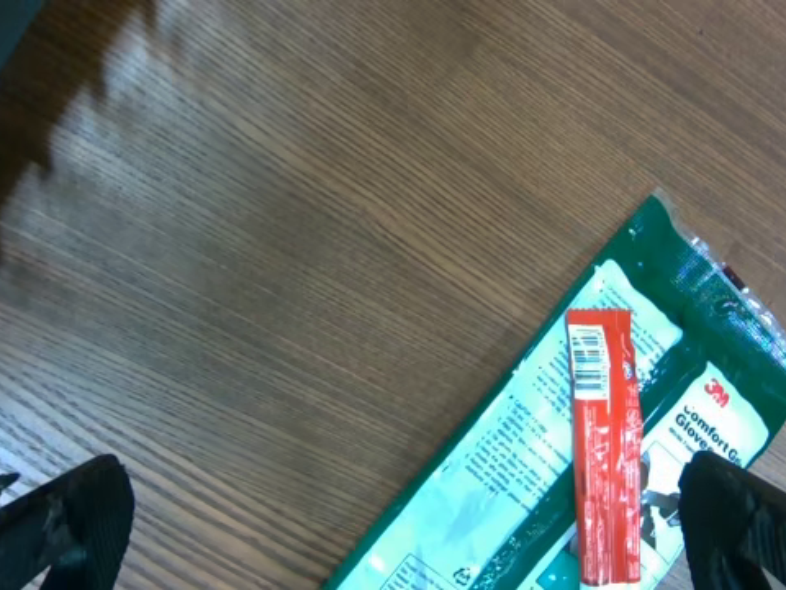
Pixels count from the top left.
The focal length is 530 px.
A robot computes the horizontal offset from the red packet near (606, 403) to the package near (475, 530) in image pixels, with x increasing rightward. Is that offset positive or negative?

negative

Reading the objects left to right like words in a sentence, does the package come after or before the red packet near (606, 403)?

before

Scanning upward from the bottom edge of the image, which of the red packet near (606, 403) or the package do you hit last?

the red packet

Would a line sliding down from the top of the photo reach the red packet near (606, 403) before the package?

yes

